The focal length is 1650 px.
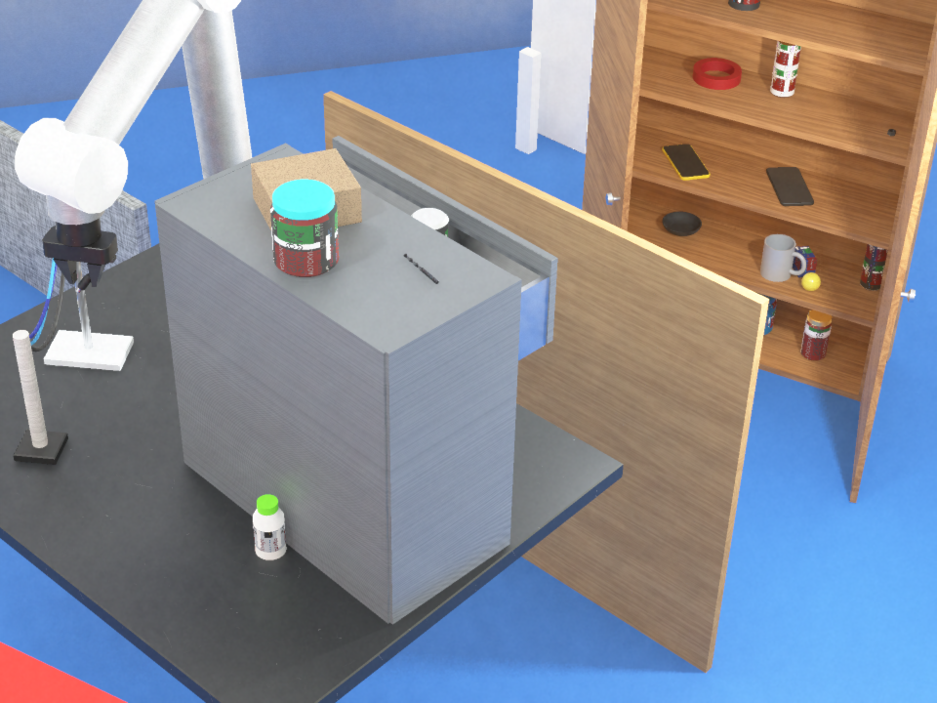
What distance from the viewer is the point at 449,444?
2162 millimetres

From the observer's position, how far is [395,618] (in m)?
2.260

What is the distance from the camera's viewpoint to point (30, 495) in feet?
8.058

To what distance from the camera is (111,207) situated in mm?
3712

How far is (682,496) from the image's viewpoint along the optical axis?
2993 millimetres

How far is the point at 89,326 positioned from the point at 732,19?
5.172ft

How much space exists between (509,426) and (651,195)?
1946mm

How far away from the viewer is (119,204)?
12.082ft

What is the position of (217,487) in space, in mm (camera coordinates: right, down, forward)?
(-376, 204, 2474)

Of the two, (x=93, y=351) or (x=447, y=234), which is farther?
(x=93, y=351)

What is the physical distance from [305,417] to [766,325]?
2050 millimetres

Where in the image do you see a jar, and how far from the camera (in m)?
[305, 227], 2.055 m

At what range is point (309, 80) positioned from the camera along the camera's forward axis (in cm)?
506.6

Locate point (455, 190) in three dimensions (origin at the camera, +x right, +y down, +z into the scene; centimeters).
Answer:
(-2.4, -29.6, 304.6)

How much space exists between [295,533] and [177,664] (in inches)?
10.28

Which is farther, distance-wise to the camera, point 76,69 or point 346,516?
point 76,69

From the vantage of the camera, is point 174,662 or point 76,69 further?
point 76,69

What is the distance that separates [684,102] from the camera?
3655 millimetres
